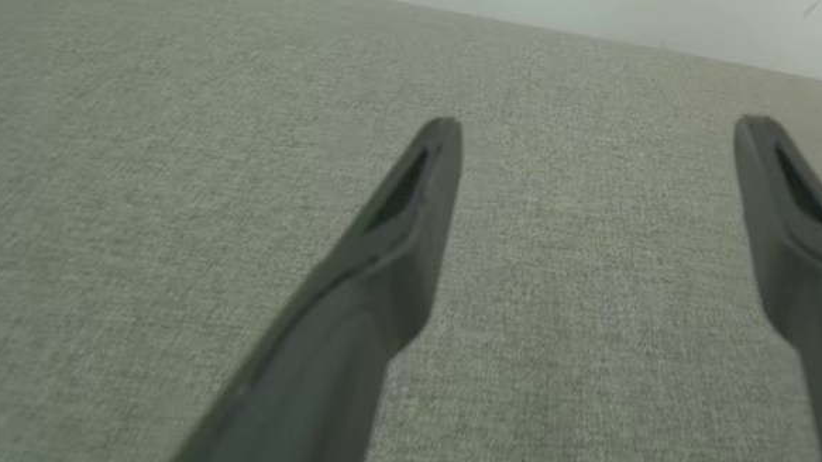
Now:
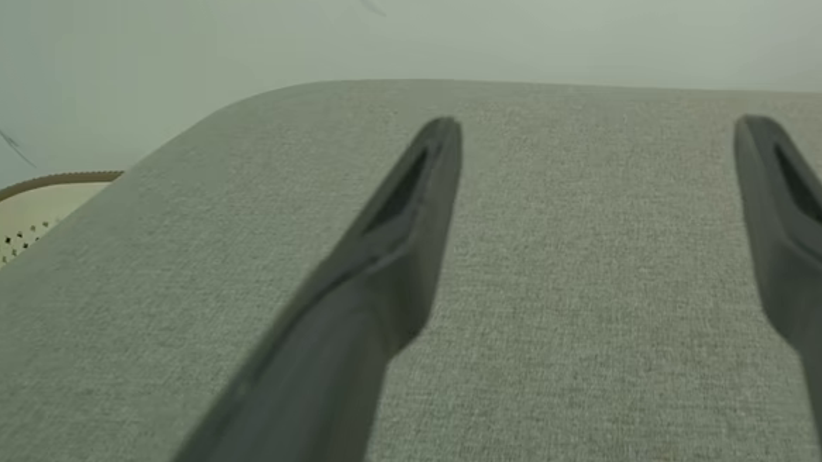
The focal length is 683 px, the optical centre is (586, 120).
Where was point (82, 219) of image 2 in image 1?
out of view
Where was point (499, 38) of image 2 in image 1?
out of view
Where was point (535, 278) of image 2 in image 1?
[192, 267]
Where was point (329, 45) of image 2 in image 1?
out of view
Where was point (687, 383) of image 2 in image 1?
[377, 458]
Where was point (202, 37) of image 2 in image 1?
out of view
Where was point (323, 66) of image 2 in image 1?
out of view
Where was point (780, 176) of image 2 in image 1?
on the gripper
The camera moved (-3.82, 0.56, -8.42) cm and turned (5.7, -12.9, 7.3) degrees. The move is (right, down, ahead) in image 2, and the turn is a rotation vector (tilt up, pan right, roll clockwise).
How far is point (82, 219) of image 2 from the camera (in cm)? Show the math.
Match in image 1: out of view, so can't triangulate
Depth by eye ≈ 36.3 cm
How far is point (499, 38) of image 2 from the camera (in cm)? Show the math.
Match in image 1: out of view, so can't triangulate
Depth by eye ≈ 65.7 cm
